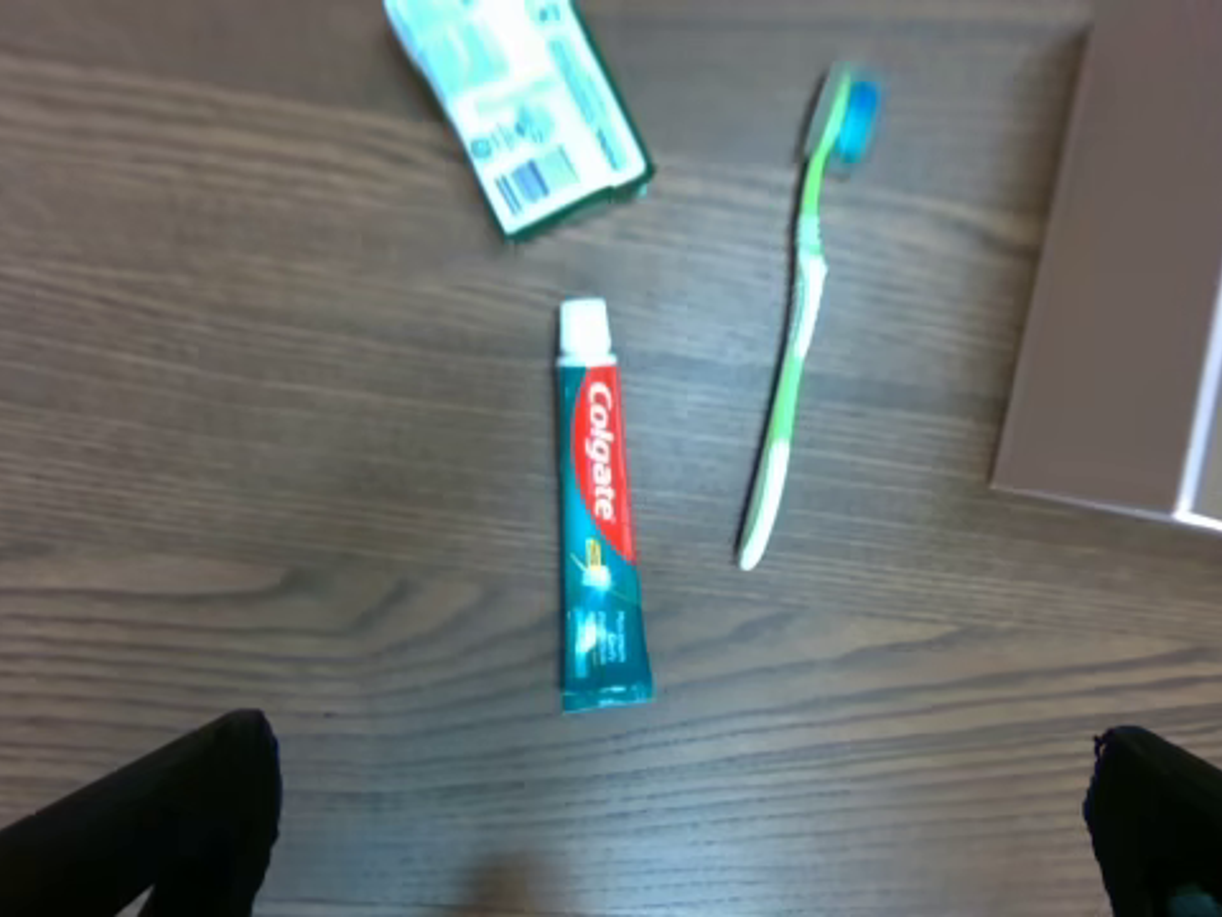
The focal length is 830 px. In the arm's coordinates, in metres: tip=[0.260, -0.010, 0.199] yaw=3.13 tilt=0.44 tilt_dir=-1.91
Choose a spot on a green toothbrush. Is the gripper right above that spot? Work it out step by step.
Green toothbrush: pixel (795, 322)
Spot straight below the gripper: (603, 534)
Gap right in the image ~ 0.070 m
Gap up in the image ~ 0.076 m
Image right, in the arm's axes = (cos(yaw), sin(yaw)) = (cos(3.13), sin(3.13)) = (-1.000, 0.012)
Image up, in the arm's axes = (-sin(yaw), cos(yaw)) = (-0.012, -1.000)
Move = gap right * image right + gap up * image up = 0.070 * (-1.000, 0.012) + 0.076 * (-0.012, -1.000) = (-0.071, -0.075) m
New position = tip + move = (0.260, -0.010) + (-0.071, -0.075) = (0.189, -0.085) m
Distance to move = sqrt((-0.071)**2 + (-0.075)**2) = 0.103 m
Lined up (within 0.02 m)? 0.103 >= 0.02, so no
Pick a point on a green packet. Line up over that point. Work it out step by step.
Green packet: pixel (518, 103)
Spot straight below the gripper: (603, 534)
Gap right in the image ~ -0.030 m
Gap up in the image ~ 0.142 m
Image right, in the arm's axes = (cos(yaw), sin(yaw)) = (cos(3.13), sin(3.13)) = (-1.000, 0.012)
Image up, in the arm's axes = (-sin(yaw), cos(yaw)) = (-0.012, -1.000)
Move = gap right * image right + gap up * image up = -0.030 * (-1.000, 0.012) + 0.142 * (-0.012, -1.000) = (0.028, -0.142) m
New position = tip + move = (0.260, -0.010) + (0.028, -0.142) = (0.288, -0.152) m
Distance to move = sqrt(0.028**2 + (-0.142)**2) = 0.145 m
Already lined up (within 0.02 m)? 0.145 >= 0.02, so no
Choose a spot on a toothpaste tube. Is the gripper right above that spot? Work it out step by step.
Toothpaste tube: pixel (594, 510)
Spot straight below the gripper: (603, 534)
Gap right in the image ~ -0.003 m
Gap up in the image ~ 0.008 m
Image right, in the arm's axes = (cos(yaw), sin(yaw)) = (cos(3.13), sin(3.13)) = (-1.000, 0.012)
Image up, in the arm's axes = (-sin(yaw), cos(yaw)) = (-0.012, -1.000)
Move = gap right * image right + gap up * image up = -0.003 * (-1.000, 0.012) + 0.008 * (-0.012, -1.000) = (0.003, -0.008) m
New position = tip + move = (0.260, -0.010) + (0.003, -0.008) = (0.263, -0.018) m
Distance to move = sqrt(0.003**2 + (-0.008)**2) = 0.009 m
Lined up (within 0.02 m)? 0.009 < 0.02, so yes
